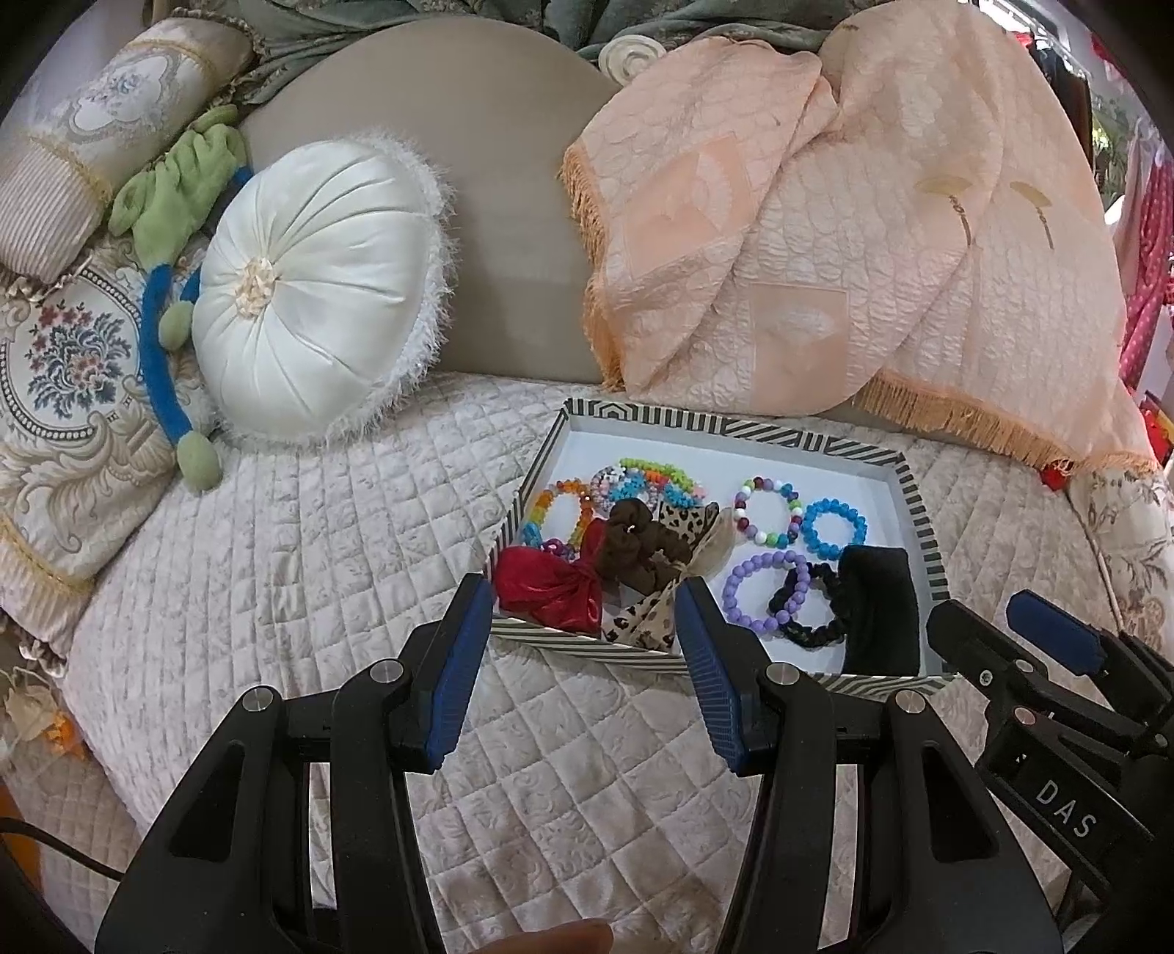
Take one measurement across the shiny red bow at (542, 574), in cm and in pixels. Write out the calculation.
Real span ≈ 6.8 cm
Edge pixels: (493, 572), (597, 577)
Apparent span = √((597 − 493)² + (577 − 572)²) = 104 px
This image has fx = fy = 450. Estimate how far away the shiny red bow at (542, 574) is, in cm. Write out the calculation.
Distance = focal length × real span / apparent span = 450 × 6.8 / 104 = 29.4 cm
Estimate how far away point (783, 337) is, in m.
0.401
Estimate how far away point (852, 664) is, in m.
0.237
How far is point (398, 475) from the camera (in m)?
0.408
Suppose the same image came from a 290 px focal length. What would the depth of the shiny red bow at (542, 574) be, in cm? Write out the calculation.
Distance = focal length × real span / apparent span = 290 × 6.8 / 104 = 19.0 cm
